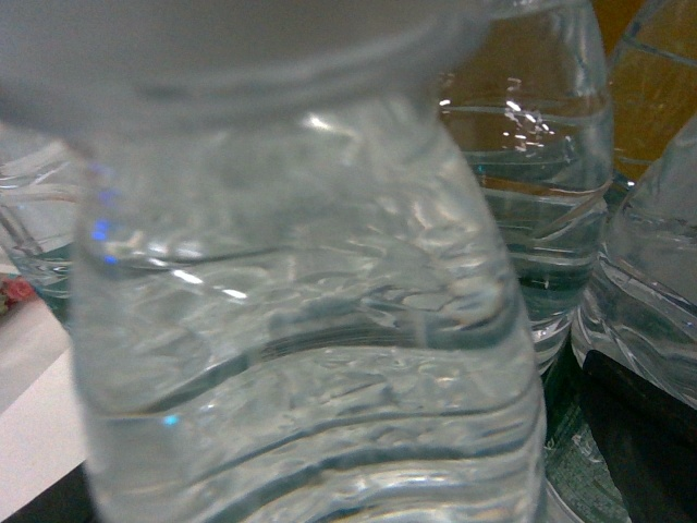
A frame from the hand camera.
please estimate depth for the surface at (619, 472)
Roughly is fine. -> 8 centimeters.
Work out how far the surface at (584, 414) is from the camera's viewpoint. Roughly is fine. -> 10 centimeters.
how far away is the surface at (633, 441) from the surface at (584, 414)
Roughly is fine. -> 2 centimeters.
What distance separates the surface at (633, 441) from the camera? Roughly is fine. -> 8 centimeters.
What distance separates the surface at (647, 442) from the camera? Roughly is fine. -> 8 centimeters.
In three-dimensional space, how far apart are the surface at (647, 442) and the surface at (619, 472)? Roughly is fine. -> 1 centimeter.
